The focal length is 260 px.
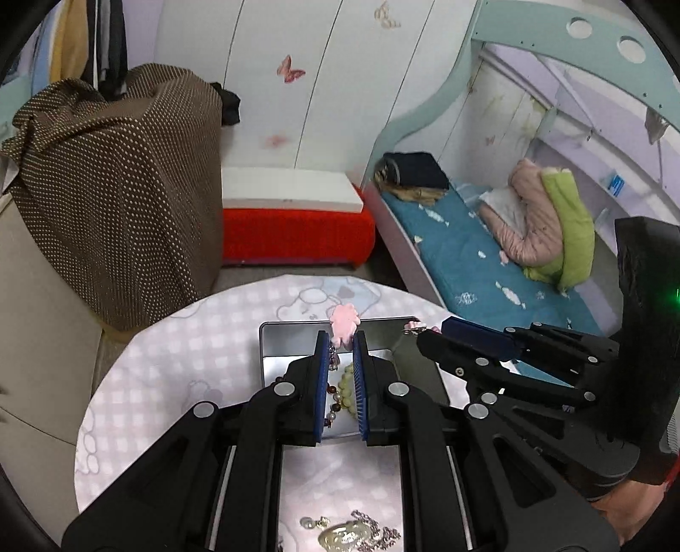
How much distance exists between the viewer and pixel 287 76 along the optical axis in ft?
2.821

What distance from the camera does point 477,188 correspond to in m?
1.388

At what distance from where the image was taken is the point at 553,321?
2.831ft

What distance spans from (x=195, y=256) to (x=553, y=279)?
60.93 inches

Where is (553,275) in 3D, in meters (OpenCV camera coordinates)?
(1.086, 0.011, 1.001)

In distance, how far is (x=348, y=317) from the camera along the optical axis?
0.138 meters

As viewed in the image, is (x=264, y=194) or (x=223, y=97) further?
(x=264, y=194)

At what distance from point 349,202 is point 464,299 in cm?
61.5

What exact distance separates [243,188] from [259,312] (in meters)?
0.873

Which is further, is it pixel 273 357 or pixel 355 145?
pixel 355 145

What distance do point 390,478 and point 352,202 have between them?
1.037 metres

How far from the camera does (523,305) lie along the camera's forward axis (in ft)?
2.891

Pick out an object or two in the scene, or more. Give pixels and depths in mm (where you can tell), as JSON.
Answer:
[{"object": "open metal tin", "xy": [268, 340]}, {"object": "brown draped cloth", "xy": [115, 187]}, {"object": "red bench", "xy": [293, 229], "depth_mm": 1064}, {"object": "bed", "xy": [468, 255], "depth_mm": 991}, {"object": "pale pink flower-shaped charm", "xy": [344, 323], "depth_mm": 136}, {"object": "pink checked cloth", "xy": [170, 361], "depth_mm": 207}]

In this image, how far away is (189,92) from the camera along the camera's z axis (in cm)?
46.8

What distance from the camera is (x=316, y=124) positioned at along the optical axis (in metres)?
1.072

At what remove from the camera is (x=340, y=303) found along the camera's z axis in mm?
312

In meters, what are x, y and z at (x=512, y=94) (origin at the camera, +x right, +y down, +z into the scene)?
(1.032, -1.077, 1.023)

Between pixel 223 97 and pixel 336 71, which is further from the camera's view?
pixel 336 71
